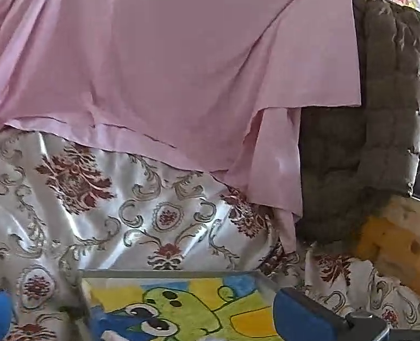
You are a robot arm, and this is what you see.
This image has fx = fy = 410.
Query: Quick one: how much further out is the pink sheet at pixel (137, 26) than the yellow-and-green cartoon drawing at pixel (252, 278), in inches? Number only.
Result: 12.8
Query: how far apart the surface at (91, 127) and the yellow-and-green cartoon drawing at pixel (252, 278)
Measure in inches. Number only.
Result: 18.7
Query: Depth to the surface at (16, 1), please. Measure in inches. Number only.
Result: 38.1
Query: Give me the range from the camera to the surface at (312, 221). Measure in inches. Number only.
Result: 37.6
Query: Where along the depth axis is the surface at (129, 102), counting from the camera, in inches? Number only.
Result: 43.0
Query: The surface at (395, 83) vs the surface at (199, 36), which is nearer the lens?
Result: surface at (395, 83)
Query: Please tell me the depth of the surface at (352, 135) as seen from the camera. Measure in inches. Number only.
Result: 36.9
